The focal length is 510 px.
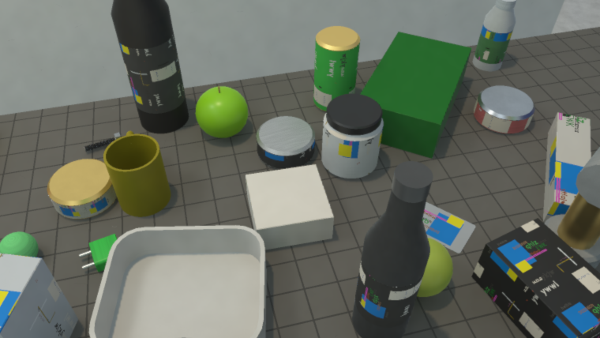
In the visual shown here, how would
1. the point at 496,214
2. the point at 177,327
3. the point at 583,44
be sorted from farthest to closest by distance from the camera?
the point at 583,44
the point at 496,214
the point at 177,327

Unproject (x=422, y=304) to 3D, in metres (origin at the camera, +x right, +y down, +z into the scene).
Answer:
(0.139, 0.154, 0.586)

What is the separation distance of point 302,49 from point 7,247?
0.880m

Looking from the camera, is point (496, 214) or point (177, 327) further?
point (496, 214)

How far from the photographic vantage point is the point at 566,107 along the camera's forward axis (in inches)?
33.18

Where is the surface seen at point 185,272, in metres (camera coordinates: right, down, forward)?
(-0.136, 0.123, 0.609)

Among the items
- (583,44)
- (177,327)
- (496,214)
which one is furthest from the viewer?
(583,44)

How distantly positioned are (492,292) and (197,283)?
337 mm

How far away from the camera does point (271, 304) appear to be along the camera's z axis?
58.4cm

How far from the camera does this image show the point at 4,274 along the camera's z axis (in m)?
0.471

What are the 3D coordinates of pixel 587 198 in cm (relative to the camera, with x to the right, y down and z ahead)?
(30.0, 3.1, 54.3)

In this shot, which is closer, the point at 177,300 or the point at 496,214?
the point at 177,300

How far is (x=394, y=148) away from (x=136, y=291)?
414 millimetres

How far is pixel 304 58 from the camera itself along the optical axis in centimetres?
131.7

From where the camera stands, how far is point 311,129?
74.5 centimetres

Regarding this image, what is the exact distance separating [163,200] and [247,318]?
20.5cm

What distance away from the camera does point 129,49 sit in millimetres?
687

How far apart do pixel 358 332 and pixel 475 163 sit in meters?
0.328

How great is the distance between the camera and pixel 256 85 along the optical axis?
2.883 ft

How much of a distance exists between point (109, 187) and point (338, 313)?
335 mm

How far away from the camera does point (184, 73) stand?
1254 mm

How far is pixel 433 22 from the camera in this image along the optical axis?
4.404 ft
